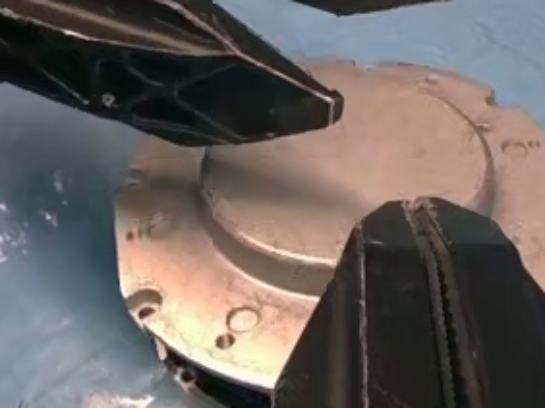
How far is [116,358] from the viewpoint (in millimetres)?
197

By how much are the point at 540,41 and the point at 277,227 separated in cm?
17.0

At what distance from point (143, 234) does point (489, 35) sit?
16.9 centimetres

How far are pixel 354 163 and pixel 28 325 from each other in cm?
11.8

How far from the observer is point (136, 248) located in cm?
13.7

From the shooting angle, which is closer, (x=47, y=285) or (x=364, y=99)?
(x=364, y=99)

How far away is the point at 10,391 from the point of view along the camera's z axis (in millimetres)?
198

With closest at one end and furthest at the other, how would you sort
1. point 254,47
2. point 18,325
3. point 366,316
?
point 366,316, point 254,47, point 18,325

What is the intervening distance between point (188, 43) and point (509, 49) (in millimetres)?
169

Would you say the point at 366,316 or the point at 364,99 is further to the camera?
the point at 364,99

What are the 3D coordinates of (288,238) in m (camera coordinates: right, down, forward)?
(0.003, 0.005, 0.121)

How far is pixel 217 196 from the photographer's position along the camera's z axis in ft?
0.43

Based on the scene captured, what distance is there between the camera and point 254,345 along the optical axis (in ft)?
0.39

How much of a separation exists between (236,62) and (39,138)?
0.16 meters

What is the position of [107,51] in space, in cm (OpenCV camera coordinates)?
(-2.6, -2.4, 11.9)

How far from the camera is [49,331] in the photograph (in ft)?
0.68

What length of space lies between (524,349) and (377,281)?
0.01 meters

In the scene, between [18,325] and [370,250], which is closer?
[370,250]

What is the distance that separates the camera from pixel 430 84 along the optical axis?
154 mm

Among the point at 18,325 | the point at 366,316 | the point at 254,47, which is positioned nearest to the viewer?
the point at 366,316

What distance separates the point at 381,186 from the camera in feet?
0.41

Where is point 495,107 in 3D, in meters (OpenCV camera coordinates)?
(0.046, -0.020, 0.152)

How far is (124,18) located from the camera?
12.1cm
